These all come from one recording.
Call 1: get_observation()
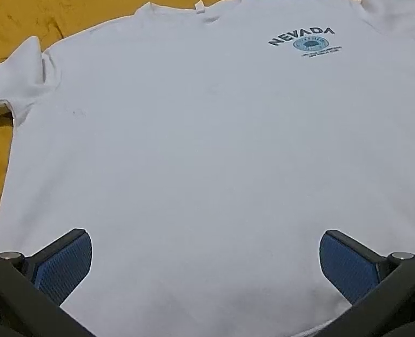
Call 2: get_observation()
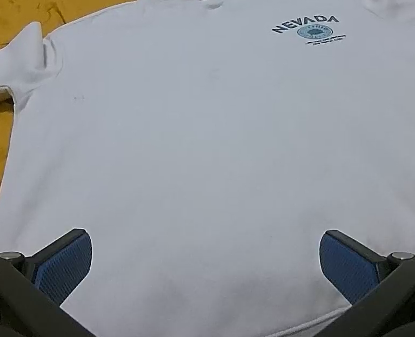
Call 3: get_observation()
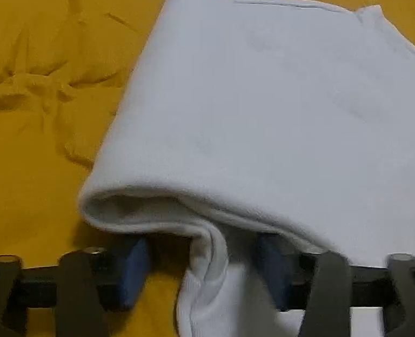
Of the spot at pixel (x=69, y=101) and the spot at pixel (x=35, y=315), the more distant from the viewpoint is the spot at pixel (x=69, y=101).
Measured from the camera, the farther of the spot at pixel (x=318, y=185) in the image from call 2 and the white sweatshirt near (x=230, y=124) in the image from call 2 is the white sweatshirt near (x=230, y=124) in the image from call 2.
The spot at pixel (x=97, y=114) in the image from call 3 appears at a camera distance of 19 cm.
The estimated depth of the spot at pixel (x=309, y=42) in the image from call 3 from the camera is 28 cm.
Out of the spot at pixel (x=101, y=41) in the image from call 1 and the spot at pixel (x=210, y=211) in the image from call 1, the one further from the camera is the spot at pixel (x=101, y=41) in the image from call 1.
